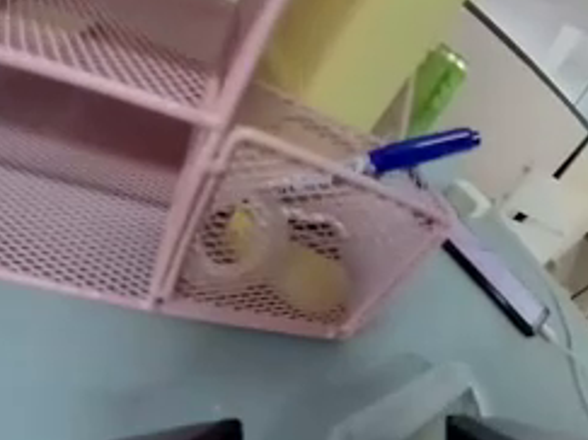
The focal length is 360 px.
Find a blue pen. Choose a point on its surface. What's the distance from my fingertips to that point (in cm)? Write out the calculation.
Where the fingertips would meet: at (371, 412), depth ≈ 11.0 cm
Blue pen: at (414, 148), depth ≈ 15.0 cm
Forward = object depth - fingertip depth = 15.0 - 11.0 = 4.0 cm
Right of the fingertips ≈ 2.1 cm
Down from the fingertips ≈ -9.5 cm
Total distance = √(forward² + right² + down²) = √(4.0² + 2.1² + (-9.5)²) = 10.5 cm
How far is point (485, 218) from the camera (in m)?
0.48
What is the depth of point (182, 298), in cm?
13.6
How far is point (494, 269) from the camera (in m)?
0.34
